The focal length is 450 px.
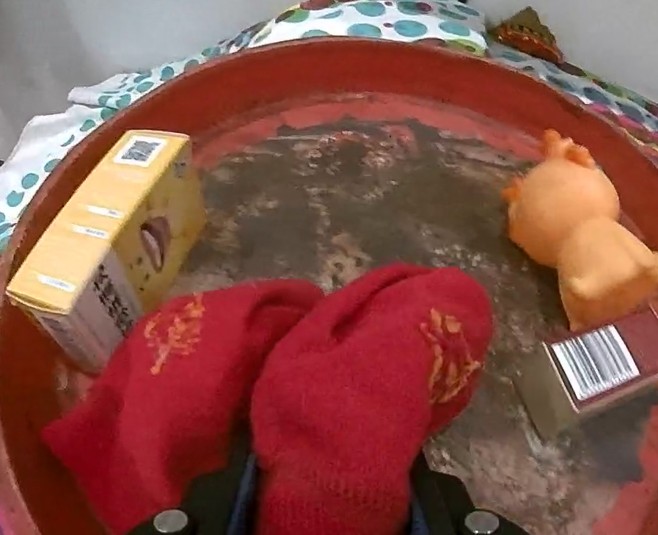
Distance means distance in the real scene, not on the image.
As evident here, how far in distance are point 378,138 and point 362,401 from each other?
0.587 ft

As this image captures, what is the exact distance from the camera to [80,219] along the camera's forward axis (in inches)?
5.38

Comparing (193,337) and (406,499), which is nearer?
(406,499)

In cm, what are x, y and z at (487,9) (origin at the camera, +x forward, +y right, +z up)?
(34.7, 14.4, 24.0)

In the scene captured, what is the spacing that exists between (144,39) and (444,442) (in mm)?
626

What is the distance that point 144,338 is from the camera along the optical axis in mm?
121

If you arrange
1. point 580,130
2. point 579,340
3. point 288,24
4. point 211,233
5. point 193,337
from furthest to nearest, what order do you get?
1. point 288,24
2. point 580,130
3. point 211,233
4. point 579,340
5. point 193,337

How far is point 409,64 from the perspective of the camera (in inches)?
10.05

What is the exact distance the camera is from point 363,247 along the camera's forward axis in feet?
0.645

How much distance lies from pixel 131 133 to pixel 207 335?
104mm

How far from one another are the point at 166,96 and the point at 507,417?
22.0 cm

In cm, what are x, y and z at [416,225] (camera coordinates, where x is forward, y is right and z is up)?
(20.5, 4.0, 2.0)

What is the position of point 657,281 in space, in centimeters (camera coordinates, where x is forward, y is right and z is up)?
(14.5, 13.1, -0.2)

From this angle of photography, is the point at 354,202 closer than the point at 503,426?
No

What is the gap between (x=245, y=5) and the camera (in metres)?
0.446

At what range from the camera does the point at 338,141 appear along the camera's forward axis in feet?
0.795

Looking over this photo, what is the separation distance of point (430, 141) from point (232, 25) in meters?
0.360

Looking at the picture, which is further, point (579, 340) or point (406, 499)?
point (579, 340)

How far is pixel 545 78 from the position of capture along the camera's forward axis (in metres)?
0.305

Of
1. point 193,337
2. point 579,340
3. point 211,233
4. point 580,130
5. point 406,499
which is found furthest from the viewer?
point 580,130

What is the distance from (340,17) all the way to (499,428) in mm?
291

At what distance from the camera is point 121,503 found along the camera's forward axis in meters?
0.112

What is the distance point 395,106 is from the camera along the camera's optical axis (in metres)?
0.265
